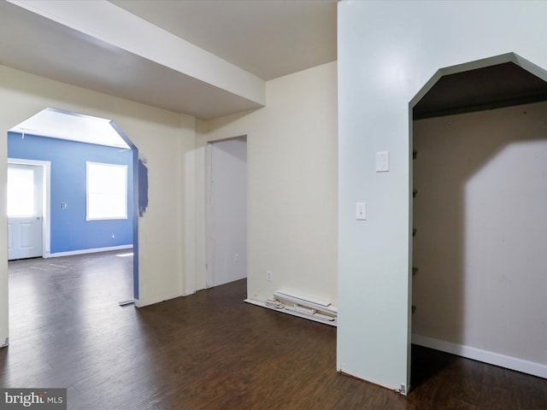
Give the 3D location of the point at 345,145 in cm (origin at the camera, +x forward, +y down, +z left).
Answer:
(213, -43, -52)

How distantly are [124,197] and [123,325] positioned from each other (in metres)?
5.81

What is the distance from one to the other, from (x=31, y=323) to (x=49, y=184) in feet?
15.2

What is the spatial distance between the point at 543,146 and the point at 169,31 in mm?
3073

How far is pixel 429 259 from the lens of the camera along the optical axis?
2.57m

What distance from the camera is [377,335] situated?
79.0 inches

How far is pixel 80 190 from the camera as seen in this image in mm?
7094

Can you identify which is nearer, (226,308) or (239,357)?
(239,357)

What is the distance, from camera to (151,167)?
3744mm

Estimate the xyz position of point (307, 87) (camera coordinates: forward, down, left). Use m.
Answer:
(3.31, -1.33, -0.38)

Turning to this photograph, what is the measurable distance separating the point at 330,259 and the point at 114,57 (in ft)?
8.92

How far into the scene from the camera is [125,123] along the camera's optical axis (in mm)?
3475

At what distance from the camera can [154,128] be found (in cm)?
377

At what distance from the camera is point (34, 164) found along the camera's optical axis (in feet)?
20.9

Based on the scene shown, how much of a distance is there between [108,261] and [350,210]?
590cm

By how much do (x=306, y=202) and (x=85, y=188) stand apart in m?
6.29

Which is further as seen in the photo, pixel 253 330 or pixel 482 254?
pixel 253 330

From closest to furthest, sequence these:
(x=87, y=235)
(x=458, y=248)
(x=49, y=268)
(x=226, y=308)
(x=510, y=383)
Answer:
(x=510, y=383), (x=458, y=248), (x=226, y=308), (x=49, y=268), (x=87, y=235)

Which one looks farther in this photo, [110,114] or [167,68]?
[110,114]

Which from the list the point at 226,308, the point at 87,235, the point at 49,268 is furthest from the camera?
the point at 87,235

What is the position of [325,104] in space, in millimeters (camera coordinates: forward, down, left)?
(3166, -1083, -558)

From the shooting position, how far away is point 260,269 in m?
3.75

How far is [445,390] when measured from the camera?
1.94m
